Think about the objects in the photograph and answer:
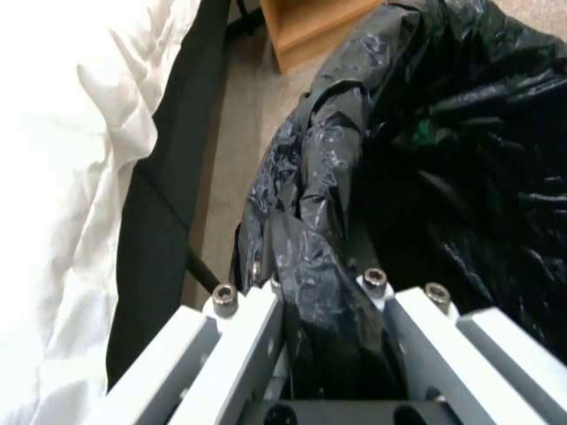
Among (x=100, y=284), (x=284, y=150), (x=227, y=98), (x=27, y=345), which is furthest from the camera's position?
(x=227, y=98)

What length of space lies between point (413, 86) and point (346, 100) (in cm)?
5.6

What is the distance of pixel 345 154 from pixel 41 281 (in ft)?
0.621

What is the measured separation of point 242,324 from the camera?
81 mm

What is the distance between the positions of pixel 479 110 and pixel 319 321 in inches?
5.83

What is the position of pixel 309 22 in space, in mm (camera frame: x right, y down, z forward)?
(89, -457, 923)

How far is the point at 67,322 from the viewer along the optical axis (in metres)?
0.186

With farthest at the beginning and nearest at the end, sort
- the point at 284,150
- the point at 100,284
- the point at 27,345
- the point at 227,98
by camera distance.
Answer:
the point at 227,98
the point at 100,284
the point at 27,345
the point at 284,150

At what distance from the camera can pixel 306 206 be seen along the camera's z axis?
102 millimetres

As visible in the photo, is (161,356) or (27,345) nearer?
(161,356)

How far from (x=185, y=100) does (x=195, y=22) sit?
0.182 meters

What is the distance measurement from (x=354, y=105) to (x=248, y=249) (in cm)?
6.6

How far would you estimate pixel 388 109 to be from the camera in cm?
15.1

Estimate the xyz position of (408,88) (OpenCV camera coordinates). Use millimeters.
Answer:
(67, -49, 153)

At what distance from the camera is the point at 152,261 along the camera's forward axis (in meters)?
0.354

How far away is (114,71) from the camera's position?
258mm

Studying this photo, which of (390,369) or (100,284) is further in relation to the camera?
(100,284)

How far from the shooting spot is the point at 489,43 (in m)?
0.152

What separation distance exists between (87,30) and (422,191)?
28.3 cm

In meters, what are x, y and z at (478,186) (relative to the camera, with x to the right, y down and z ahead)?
(0.126, -0.012, 0.184)

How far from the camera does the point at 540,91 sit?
155 mm

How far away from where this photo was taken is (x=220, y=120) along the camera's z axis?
0.961 m
